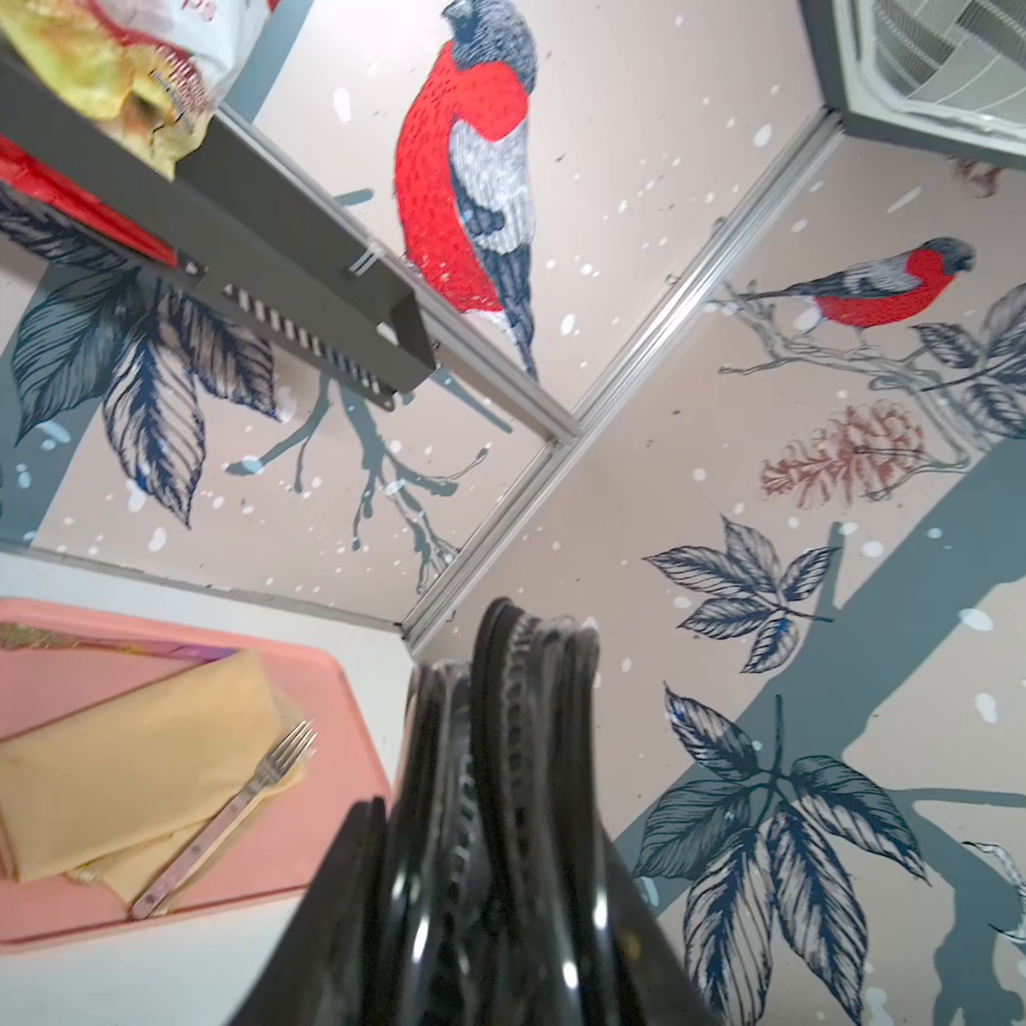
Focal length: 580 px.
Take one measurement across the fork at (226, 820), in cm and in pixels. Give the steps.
Physical size ≈ 21.4 cm
Edge pixels: (139, 919), (310, 727)
Apparent size = √((310 - 139)² + (919 - 727)²) = 257 px
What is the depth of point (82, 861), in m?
0.380
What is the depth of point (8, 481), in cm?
55.1
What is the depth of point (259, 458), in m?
0.684
